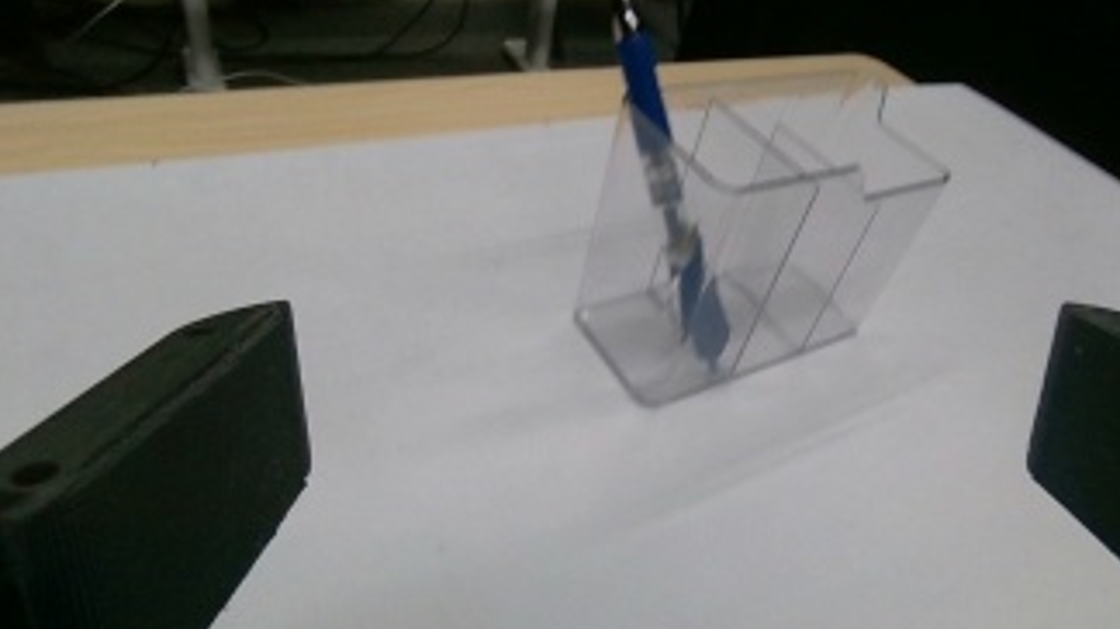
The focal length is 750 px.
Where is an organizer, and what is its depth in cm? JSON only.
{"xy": [810, 188], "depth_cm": 24.4}
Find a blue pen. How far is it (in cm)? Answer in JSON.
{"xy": [703, 312], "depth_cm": 26.4}
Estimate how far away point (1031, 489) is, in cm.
30.4
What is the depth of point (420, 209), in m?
0.353
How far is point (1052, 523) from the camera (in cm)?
29.1
